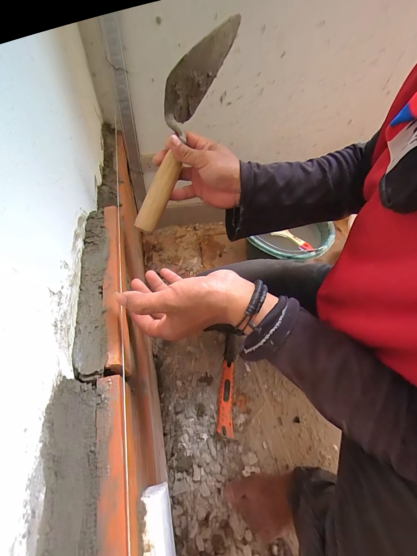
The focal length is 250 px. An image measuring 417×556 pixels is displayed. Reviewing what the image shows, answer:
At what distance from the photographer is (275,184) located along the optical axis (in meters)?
0.34

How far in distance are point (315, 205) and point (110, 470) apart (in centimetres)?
38.4

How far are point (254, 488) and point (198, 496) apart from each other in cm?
10.9

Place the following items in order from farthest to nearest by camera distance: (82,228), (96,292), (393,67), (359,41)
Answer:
(393,67), (359,41), (82,228), (96,292)

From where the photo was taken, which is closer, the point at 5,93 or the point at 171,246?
the point at 5,93

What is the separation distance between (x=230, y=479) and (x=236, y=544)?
0.298ft

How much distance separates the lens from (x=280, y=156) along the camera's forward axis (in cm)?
76.9

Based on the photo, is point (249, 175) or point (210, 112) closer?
point (249, 175)

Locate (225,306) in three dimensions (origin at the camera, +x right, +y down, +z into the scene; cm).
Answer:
(1.7, 2.8, 23.9)

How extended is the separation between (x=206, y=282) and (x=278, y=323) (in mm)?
79

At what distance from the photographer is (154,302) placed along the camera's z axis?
0.754 feet

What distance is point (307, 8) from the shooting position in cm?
53.0

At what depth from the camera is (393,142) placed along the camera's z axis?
18.1cm

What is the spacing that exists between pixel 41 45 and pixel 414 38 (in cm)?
87.4

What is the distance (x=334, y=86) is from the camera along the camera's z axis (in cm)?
65.1

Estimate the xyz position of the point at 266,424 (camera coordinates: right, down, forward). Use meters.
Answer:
(0.135, 0.340, 0.576)

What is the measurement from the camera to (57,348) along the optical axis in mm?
200

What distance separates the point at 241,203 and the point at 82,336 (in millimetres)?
256

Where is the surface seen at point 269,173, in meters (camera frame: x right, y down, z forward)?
(0.083, -0.142, 0.336)

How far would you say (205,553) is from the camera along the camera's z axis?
434 mm

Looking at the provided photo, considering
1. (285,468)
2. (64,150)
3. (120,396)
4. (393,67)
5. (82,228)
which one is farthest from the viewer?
(393,67)

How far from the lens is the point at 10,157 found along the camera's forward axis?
1.239 feet

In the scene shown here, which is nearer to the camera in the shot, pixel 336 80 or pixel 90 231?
pixel 90 231
